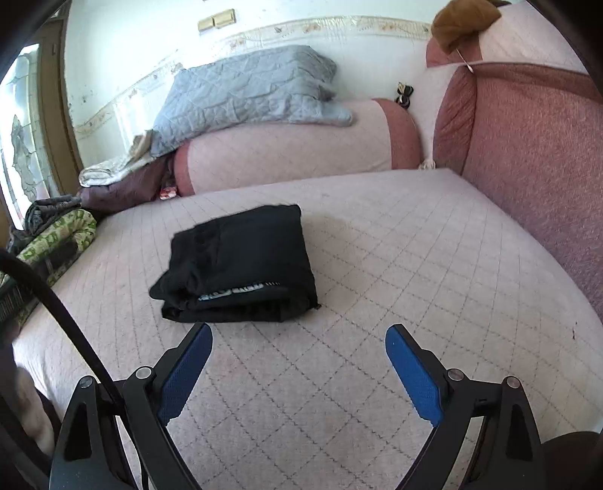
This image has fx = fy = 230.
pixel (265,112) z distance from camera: 55 cm
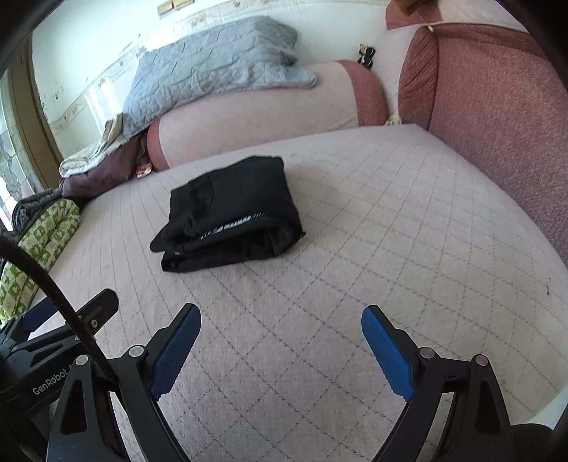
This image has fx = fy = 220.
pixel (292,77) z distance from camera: 45 cm
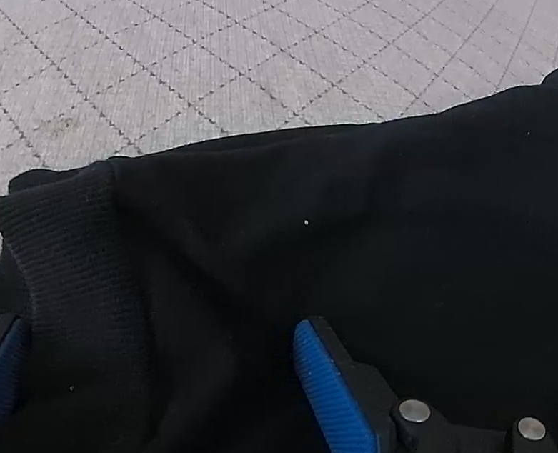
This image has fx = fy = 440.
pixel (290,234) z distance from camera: 14 cm
